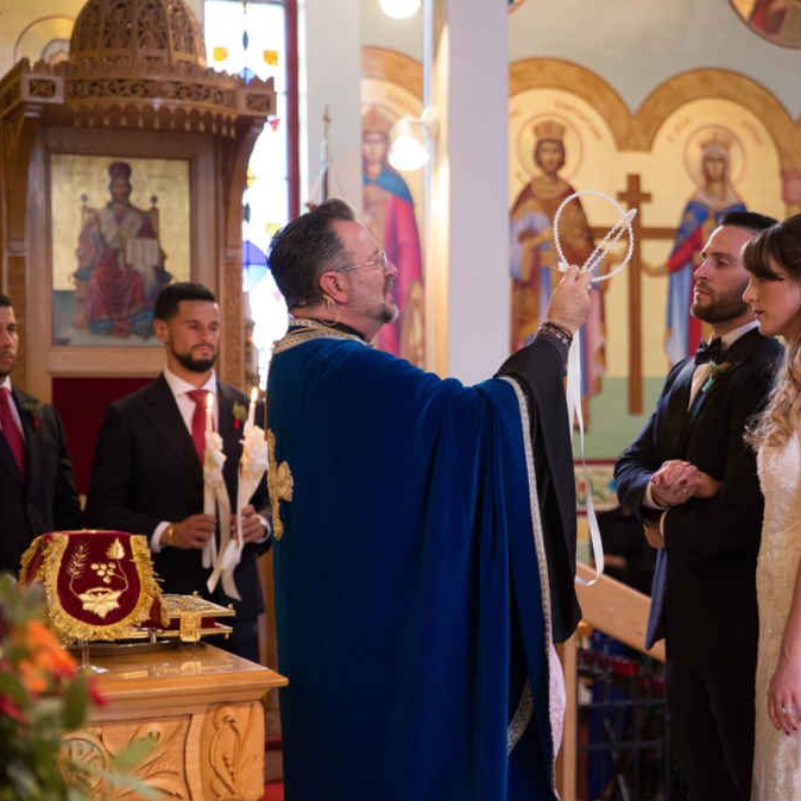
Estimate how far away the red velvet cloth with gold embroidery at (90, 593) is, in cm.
257.8
